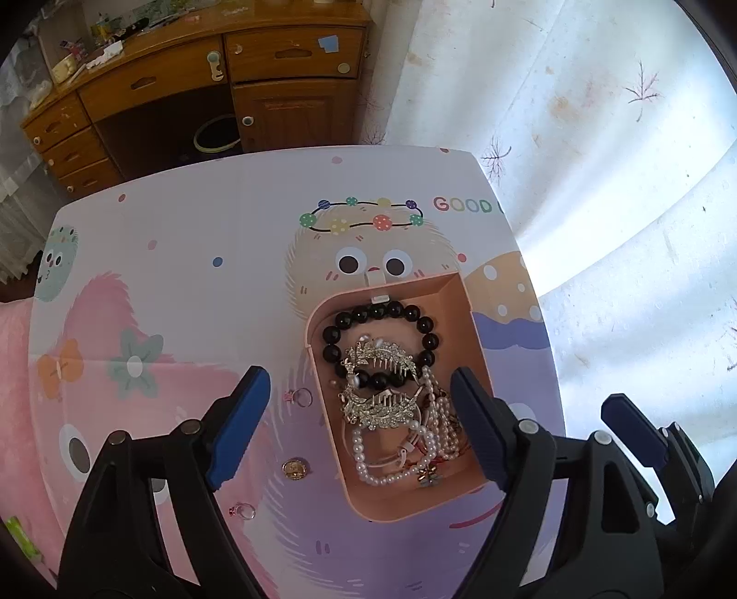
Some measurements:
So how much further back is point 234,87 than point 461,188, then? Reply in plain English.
Point 234,87 is more remote from the camera than point 461,188 by 22.0 cm.
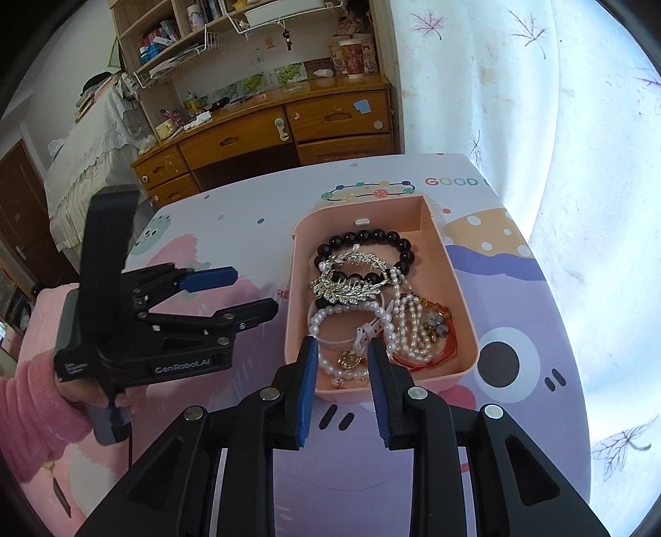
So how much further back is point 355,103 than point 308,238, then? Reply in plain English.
Point 355,103 is more remote from the camera than point 308,238 by 41.7 cm.
